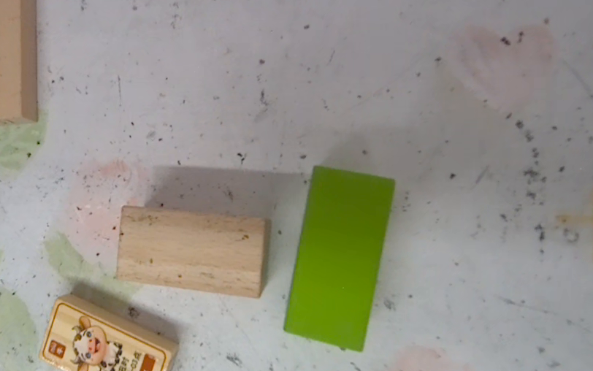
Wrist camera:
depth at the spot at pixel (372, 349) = 0.217 meters
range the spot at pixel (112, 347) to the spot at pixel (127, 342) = 0.008 meters
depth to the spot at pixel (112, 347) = 0.202 meters
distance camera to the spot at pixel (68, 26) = 0.226 meters
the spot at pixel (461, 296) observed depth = 0.218 meters
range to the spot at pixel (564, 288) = 0.218 meters
